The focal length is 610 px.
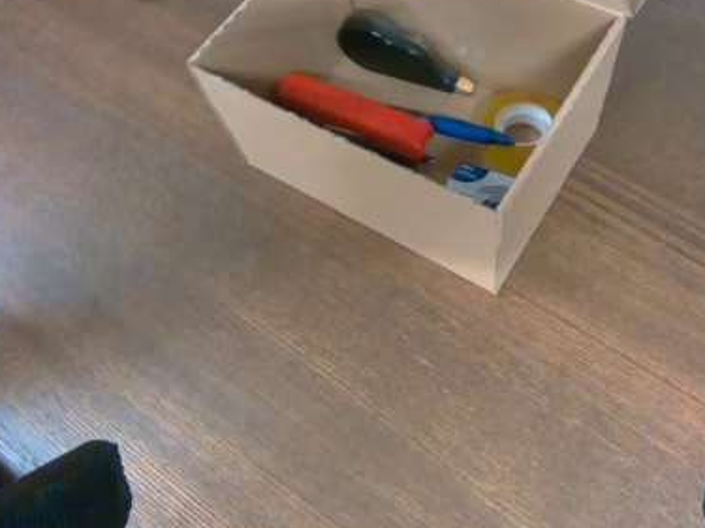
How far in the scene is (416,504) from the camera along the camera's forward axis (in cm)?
32.0

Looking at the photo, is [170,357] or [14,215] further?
[14,215]

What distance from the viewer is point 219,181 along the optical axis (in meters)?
0.42

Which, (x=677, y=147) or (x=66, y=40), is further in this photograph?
(x=66, y=40)

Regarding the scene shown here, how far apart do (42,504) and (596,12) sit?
321 millimetres

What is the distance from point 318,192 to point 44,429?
0.21 m

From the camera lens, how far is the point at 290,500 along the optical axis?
1.098 ft

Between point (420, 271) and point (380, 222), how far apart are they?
0.04 m

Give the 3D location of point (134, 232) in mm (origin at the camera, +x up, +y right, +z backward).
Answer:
(22, -143, -422)

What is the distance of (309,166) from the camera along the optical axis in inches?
14.00

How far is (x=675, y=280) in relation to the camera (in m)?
0.34

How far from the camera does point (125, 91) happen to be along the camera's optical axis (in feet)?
1.55

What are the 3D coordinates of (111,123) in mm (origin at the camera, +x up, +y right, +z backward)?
(103, -174, -464)

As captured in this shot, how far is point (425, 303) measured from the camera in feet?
1.19

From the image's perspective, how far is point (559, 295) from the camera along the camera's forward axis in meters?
0.35

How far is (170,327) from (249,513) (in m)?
0.12

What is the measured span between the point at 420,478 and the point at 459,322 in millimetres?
89

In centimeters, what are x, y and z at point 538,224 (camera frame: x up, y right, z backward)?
(2.4, 11.5, -36.6)

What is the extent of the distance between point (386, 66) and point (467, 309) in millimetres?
183

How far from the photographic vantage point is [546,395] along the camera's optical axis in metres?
0.33

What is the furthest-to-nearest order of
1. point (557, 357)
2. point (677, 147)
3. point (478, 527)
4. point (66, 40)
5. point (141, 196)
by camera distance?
point (66, 40) > point (141, 196) > point (677, 147) > point (557, 357) > point (478, 527)

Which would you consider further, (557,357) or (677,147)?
(677,147)

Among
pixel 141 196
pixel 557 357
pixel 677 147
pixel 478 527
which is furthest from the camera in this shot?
pixel 141 196
